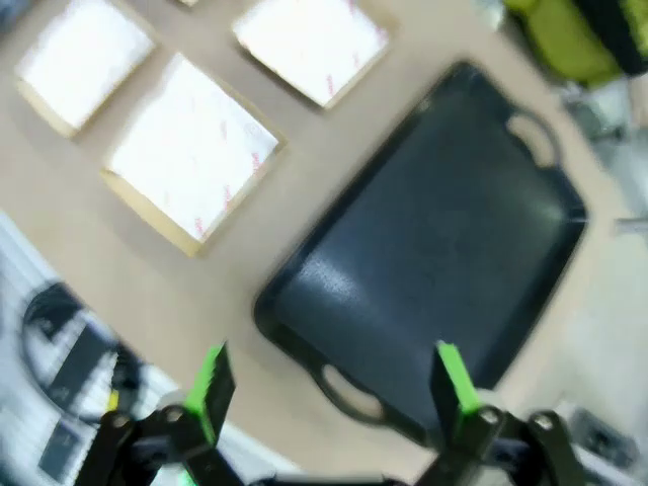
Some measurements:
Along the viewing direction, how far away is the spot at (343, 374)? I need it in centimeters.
Depth: 37.8 centimetres.
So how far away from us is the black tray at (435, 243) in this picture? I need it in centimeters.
That's 39.4 centimetres.
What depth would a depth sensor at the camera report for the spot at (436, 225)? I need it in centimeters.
The depth is 39.3 centimetres.
